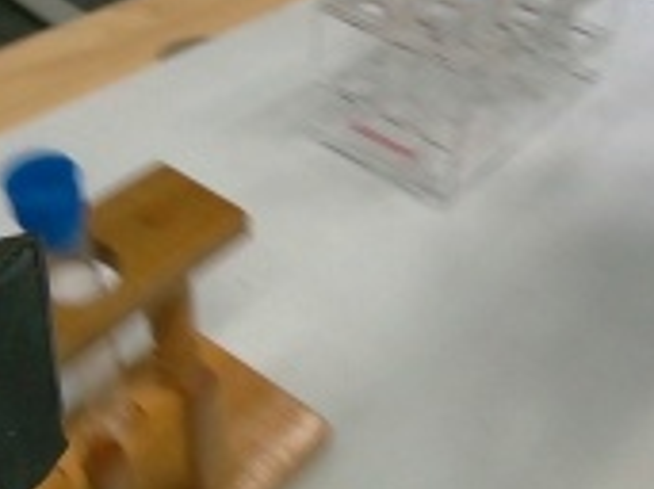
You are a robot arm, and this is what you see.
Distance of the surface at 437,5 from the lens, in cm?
Approx. 37.0 cm
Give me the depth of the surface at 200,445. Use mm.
Approx. 220 mm
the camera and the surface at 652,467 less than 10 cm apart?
No
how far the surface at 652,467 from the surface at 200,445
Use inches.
Approx. 6.1 in
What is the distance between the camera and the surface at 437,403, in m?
Approx. 0.293 m
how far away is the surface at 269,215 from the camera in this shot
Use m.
Approx. 0.363 m
